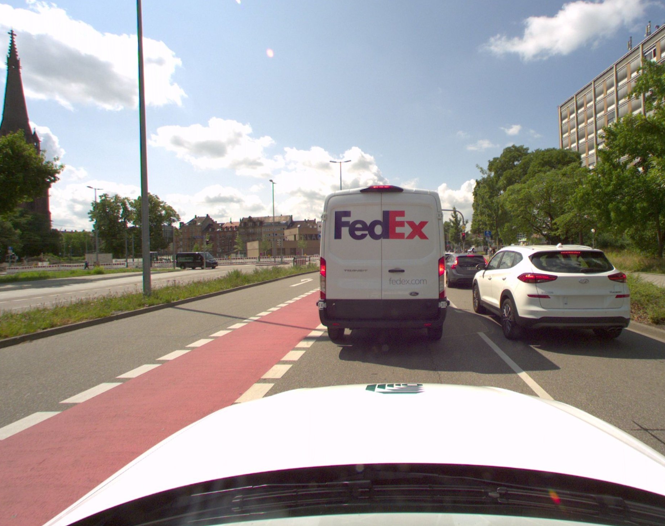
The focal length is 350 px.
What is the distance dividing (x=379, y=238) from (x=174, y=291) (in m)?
8.81

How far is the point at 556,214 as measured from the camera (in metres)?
29.3

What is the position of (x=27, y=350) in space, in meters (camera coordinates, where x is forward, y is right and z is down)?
(6.67, -4.85, 1.38)

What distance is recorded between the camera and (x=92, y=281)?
25.6m

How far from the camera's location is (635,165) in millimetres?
13970

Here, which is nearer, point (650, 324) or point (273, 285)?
point (650, 324)

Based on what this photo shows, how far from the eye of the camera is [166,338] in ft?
22.9

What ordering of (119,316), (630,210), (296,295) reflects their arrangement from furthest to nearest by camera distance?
(630,210) > (296,295) > (119,316)

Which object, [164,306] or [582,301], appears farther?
[164,306]

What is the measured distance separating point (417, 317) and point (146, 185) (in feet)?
33.4

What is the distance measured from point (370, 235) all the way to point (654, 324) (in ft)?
18.6

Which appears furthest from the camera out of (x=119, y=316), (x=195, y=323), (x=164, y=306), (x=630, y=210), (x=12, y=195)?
(x=12, y=195)

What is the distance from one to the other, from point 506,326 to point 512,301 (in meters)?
0.66

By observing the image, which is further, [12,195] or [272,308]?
[12,195]

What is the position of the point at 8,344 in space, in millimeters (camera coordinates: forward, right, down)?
(6922, -5328, 1333)

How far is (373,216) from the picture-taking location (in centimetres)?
530

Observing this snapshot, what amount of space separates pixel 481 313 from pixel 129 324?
7.96 meters

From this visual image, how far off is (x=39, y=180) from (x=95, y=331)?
82.8 ft

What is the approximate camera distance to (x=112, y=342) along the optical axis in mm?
6878

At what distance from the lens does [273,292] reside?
14.0 metres

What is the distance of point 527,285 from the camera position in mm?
5160

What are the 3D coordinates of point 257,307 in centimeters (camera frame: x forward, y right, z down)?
(1053, -203, 124)

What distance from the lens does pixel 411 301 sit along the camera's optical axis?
512 centimetres
